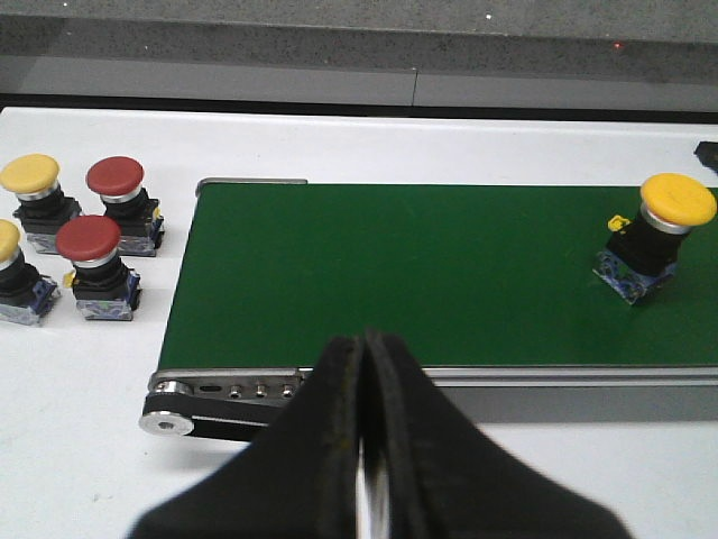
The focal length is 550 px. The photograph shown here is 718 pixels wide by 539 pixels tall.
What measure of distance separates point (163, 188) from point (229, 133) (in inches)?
3.68

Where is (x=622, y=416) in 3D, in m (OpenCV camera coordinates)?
(0.174, 0.113, 0.371)

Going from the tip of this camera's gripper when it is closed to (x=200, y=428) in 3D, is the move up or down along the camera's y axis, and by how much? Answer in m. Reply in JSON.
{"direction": "down", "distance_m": 0.064}

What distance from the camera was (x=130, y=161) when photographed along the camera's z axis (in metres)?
0.399

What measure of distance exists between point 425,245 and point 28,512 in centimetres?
28.1

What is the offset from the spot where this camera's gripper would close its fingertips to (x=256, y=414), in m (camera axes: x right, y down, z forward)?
(-0.055, 0.057, 0.181)

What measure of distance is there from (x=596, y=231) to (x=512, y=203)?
0.059 m

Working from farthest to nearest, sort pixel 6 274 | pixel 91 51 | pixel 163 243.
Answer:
pixel 91 51 > pixel 163 243 > pixel 6 274

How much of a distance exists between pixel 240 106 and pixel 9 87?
0.735 ft

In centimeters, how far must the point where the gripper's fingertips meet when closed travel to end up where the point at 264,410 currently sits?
19.8

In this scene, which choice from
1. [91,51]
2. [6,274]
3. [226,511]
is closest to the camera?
[226,511]

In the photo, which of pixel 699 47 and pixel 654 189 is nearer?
pixel 654 189

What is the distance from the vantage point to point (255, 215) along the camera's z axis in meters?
0.380

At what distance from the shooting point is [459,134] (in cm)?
56.4

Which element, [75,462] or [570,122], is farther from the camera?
[570,122]

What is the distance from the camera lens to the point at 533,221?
15.32 inches

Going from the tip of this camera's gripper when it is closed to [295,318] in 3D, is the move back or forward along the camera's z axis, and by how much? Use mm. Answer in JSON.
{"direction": "forward", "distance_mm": 210}

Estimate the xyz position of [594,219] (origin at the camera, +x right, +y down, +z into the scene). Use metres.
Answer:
(0.166, -0.019, 0.394)

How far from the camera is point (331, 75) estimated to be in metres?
0.542

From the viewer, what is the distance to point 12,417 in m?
0.348

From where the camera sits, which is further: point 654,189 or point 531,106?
point 531,106

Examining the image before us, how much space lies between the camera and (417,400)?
0.274 feet

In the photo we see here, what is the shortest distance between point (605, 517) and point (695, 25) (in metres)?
0.618

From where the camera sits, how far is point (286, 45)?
1.681ft

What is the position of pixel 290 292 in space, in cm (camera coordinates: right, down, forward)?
(-4.3, 2.8, 33.8)

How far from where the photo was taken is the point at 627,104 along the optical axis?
1.906 feet

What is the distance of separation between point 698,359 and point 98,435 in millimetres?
359
